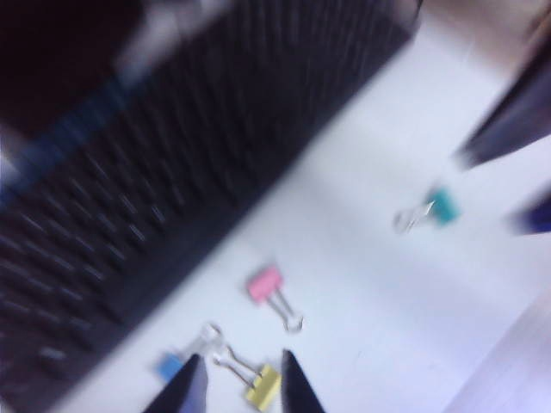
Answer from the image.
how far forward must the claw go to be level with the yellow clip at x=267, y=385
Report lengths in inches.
4.3in in the pointing direction.

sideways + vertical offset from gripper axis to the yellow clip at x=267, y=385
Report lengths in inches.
Move the gripper 0.1in to the left and 6.1in down.

